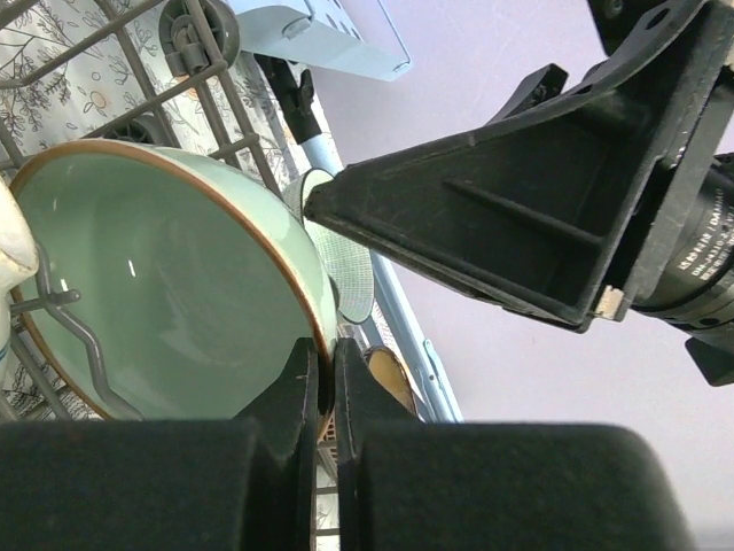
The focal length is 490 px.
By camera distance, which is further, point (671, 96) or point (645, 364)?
point (645, 364)

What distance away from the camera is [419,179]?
14.6 centimetres

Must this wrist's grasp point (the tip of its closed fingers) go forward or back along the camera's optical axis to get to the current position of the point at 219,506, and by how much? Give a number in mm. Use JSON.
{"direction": "back", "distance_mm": 116}

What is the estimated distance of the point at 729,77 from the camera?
0.151 meters

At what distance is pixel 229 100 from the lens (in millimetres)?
190

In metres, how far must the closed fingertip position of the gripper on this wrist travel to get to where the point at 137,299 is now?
0.082

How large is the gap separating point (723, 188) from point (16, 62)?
0.284m

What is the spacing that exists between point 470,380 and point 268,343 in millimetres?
599

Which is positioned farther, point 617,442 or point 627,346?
point 627,346

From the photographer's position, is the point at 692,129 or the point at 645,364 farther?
the point at 645,364

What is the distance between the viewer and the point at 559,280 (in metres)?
0.151

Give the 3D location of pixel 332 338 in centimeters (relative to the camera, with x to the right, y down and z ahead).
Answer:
(-1.0, 1.7, 13.2)

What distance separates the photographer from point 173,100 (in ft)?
1.000

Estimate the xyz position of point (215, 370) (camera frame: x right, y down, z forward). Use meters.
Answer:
(-0.058, 0.036, 0.183)

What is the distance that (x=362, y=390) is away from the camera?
0.322 feet

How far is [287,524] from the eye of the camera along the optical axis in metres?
0.055

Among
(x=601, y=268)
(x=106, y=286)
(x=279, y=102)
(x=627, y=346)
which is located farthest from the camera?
(x=627, y=346)

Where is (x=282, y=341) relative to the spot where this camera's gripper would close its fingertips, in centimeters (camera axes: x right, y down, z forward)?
(-1.8, 0.2, 2.0)

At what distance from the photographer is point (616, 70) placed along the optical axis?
14.4 centimetres

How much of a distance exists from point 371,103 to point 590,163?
1.634 ft

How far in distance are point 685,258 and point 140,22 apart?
31.2 cm

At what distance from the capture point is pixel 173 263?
0.175m

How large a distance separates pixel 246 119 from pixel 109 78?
12.0cm

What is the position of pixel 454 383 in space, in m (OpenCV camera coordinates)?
(0.128, 0.160, 0.734)

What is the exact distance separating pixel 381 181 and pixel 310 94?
28.3 centimetres

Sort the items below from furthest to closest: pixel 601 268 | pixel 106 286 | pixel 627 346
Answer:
pixel 627 346, pixel 106 286, pixel 601 268

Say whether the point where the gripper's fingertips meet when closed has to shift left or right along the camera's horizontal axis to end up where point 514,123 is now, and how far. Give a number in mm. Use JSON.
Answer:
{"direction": "right", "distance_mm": 54}
